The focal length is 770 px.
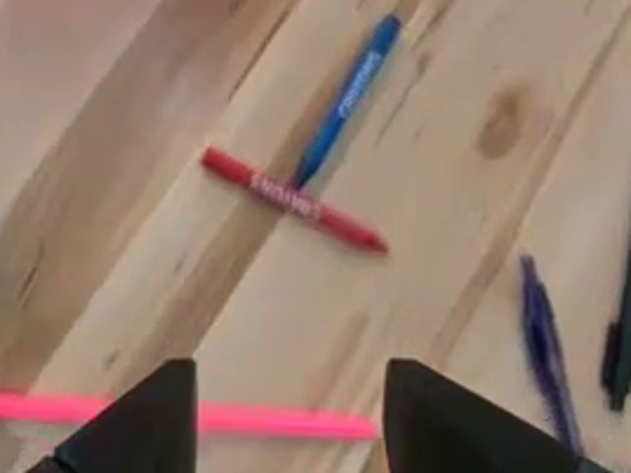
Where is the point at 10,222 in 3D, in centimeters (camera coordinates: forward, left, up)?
(26.6, 11.0, 0.5)

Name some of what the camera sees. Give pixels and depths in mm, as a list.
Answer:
- blue pen (347,102): 321 mm
- long pink stick (267,422): 301 mm
- red crayon (295,203): 311 mm

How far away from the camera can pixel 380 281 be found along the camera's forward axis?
1.078 feet

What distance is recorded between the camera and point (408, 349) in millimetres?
332

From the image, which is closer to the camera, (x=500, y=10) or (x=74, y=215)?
(x=74, y=215)

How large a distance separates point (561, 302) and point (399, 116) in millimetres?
118

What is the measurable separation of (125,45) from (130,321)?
10.5cm

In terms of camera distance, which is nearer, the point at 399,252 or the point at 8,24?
the point at 8,24

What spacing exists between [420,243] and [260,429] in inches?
4.19

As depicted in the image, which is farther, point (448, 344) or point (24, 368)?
point (448, 344)

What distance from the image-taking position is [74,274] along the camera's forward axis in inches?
10.81

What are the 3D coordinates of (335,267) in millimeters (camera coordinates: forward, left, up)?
(320, -7, -13)

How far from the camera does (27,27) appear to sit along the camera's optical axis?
27.3 centimetres

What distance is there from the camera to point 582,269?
37.5 centimetres

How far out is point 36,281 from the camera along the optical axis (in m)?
0.269

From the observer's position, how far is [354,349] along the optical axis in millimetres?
321

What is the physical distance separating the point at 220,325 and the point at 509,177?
15.3 centimetres

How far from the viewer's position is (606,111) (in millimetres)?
387
